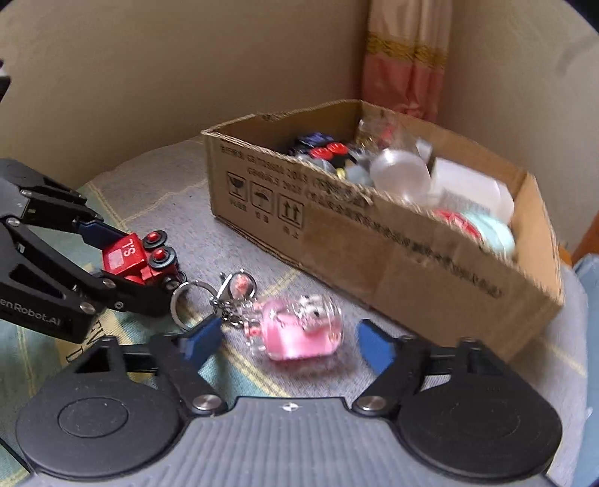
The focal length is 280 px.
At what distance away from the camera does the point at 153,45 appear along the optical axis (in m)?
0.283

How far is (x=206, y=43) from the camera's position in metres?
0.344

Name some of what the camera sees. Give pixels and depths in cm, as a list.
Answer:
- pink keychain charm (300, 328): 12.3 cm
- box (412, 262): 13.0 cm

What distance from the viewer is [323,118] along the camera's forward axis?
28.6 cm

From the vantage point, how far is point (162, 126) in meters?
0.383

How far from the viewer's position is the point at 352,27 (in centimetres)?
54.8

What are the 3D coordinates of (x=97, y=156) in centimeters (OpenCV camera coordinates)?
(-28.5, -14.9, 32.1)

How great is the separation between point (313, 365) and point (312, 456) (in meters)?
0.106

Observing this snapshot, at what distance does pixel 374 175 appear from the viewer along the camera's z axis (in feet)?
0.651

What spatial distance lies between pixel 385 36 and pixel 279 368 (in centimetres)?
77.2

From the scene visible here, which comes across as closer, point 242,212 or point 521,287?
point 521,287

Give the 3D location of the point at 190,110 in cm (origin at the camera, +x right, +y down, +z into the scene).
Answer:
(-16.9, -24.9, 40.6)

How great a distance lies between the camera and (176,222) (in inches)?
8.93

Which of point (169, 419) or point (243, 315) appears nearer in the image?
point (169, 419)

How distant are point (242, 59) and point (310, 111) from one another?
0.924ft

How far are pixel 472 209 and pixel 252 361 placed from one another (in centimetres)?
20.1

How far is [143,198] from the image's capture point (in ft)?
0.820

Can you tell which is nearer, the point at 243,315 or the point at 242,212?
the point at 243,315
